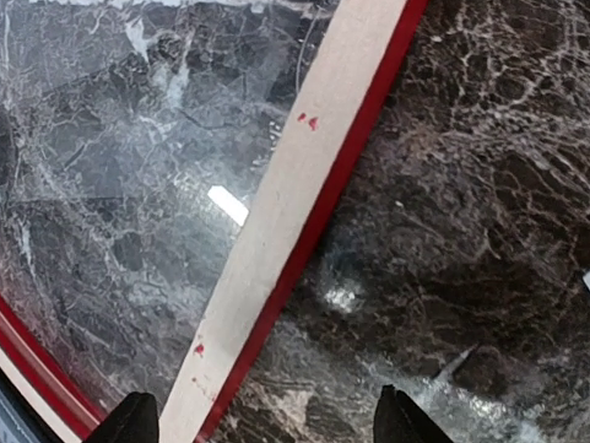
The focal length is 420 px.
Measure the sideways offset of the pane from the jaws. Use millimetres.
51 millimeters to the left
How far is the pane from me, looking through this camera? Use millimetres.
146 millimeters
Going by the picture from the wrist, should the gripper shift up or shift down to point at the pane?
up
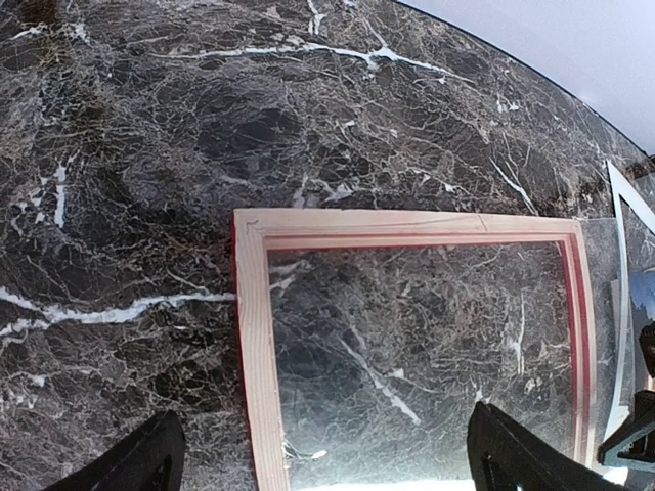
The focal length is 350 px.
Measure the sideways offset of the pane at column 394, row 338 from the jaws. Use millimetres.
46 millimeters to the right
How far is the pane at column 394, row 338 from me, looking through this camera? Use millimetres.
219 millimeters
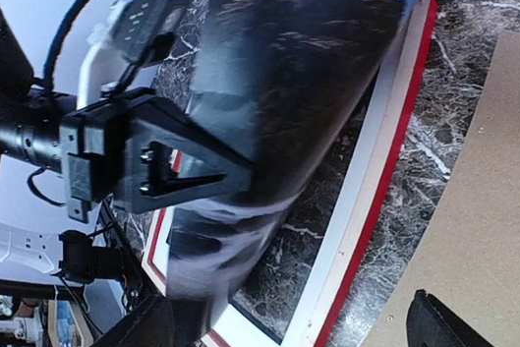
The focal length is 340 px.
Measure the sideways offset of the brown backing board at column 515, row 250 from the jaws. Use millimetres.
162 millimeters to the right
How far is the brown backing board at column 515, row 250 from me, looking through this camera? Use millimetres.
196 millimeters
